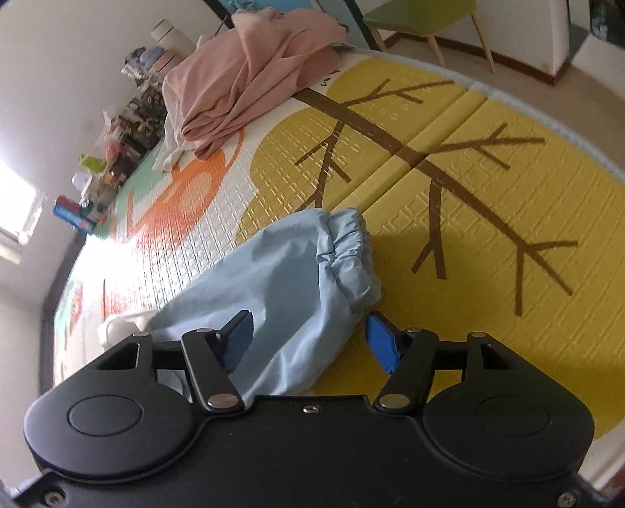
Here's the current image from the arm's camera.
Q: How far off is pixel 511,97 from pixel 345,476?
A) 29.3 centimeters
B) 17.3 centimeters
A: A
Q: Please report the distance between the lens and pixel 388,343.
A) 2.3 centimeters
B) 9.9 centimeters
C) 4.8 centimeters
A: B
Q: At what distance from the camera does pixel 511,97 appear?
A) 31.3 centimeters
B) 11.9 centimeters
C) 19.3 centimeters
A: C
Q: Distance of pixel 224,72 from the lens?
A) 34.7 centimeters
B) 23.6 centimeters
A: A
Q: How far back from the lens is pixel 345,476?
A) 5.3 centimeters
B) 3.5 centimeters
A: B
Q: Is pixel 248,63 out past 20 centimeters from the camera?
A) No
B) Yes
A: B
